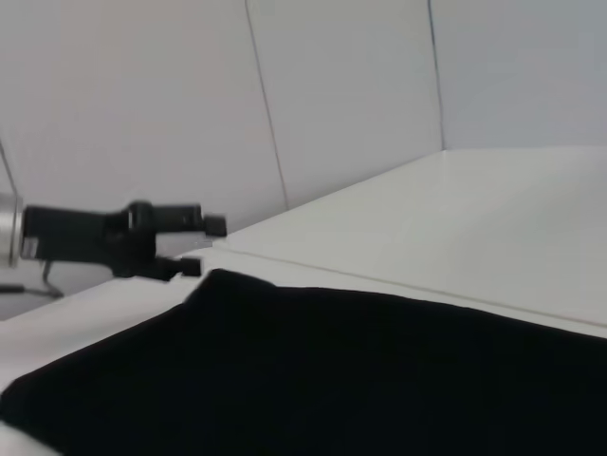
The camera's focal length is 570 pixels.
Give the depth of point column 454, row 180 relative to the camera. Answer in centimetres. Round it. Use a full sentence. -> From the lens, point column 454, row 180 is about 94 cm away.
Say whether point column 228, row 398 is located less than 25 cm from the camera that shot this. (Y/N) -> N.
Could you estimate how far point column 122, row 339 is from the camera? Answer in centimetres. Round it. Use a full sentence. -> Point column 122, row 339 sits 52 cm from the camera.
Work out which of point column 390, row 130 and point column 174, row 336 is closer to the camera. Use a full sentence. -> For point column 390, row 130 versus point column 174, row 336, closer to the camera is point column 174, row 336.
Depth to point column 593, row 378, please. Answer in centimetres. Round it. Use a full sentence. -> The z-distance from the camera to point column 593, row 378 is 35 cm.
